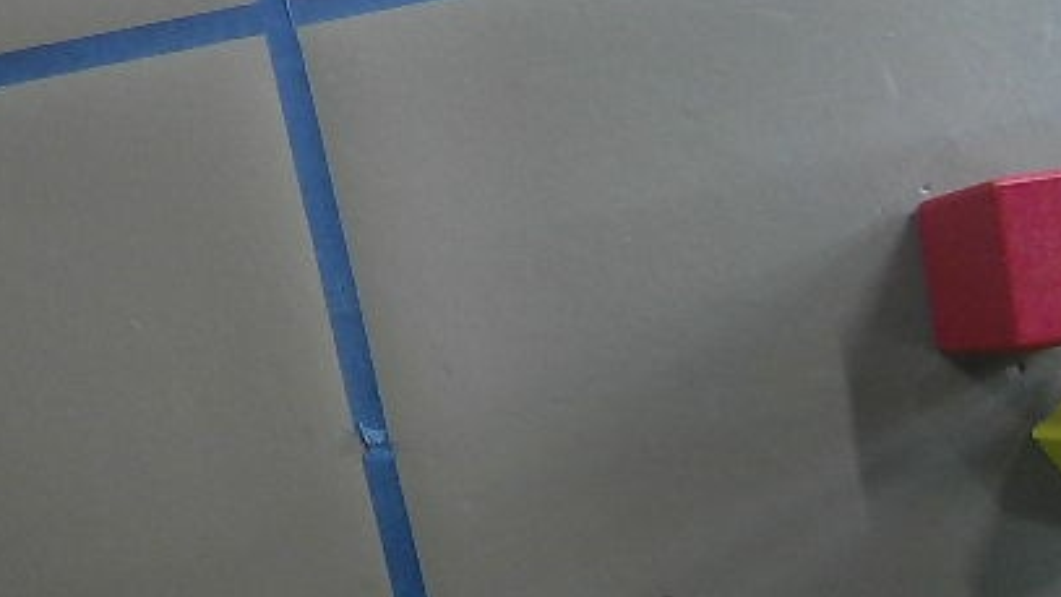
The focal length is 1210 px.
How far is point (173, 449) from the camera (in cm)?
36.3
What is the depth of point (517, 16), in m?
0.379
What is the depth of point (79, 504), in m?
0.360
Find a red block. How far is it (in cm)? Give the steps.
Position in the image: (1038, 256)
Endpoints: (1031, 173), (1057, 343)
Size in pixels = √((1057 − 1031)² + (343 − 173)²) = 172 px
Actual size ≈ 4.8 cm
Distance from the camera = focal length × actual size ÷ size in pixels = 1210 × 4.8 ÷ 172 = 33.8 cm
